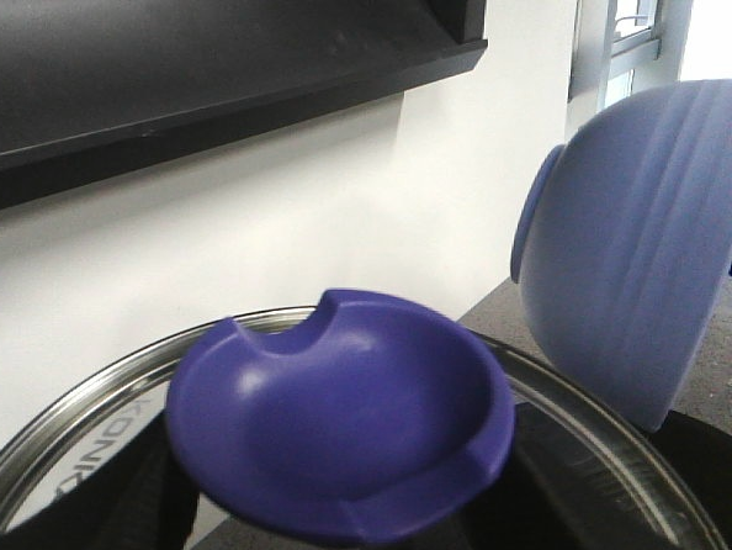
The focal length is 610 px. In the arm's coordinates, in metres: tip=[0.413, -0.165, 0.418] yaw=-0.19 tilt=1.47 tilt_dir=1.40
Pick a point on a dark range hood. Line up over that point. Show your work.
Dark range hood: at (68, 95)
Going straight down, the gripper lands at: (336, 444)
Gap right in the image ≈ -0.106 m
Gap up in the image ≈ 0.171 m
Image right, in the arm's axes = (cos(yaw), sin(yaw)) = (cos(-0.19), sin(-0.19)) = (0.982, -0.189)
Image up, in the arm's axes = (-sin(yaw), cos(yaw)) = (0.189, 0.982)
Move = gap right × image right + gap up × image up = -0.106 × (0.982, -0.189) + 0.171 × (0.189, 0.982) = (-0.072, 0.188) m
Goal = tip + move = (0.413, -0.165) + (-0.072, 0.188) = (0.341, 0.023) m
Length of the move = √((-0.072)² + 0.188²) = 0.201 m
Lined up already (within 0.02 m)? 0.201 ≥ 0.02, so no
